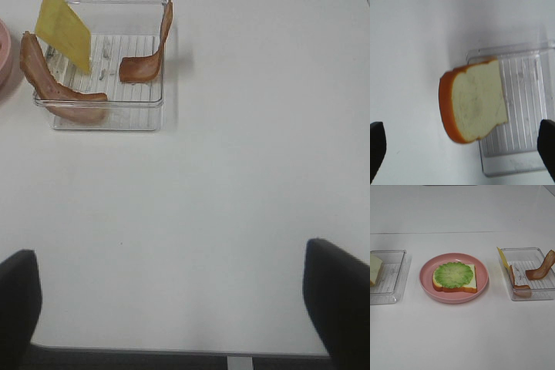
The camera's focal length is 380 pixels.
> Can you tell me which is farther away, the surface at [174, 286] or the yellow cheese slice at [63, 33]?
the yellow cheese slice at [63, 33]
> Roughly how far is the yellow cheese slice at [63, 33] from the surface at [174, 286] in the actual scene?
31.4 cm
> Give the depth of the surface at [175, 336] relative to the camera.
31.3 cm
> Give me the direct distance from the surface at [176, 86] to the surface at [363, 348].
40.6 cm
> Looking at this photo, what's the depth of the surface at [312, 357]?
31.2 cm
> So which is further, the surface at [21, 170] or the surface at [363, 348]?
the surface at [21, 170]
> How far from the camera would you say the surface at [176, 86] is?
46.5 cm
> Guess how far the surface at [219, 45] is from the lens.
50.9 cm
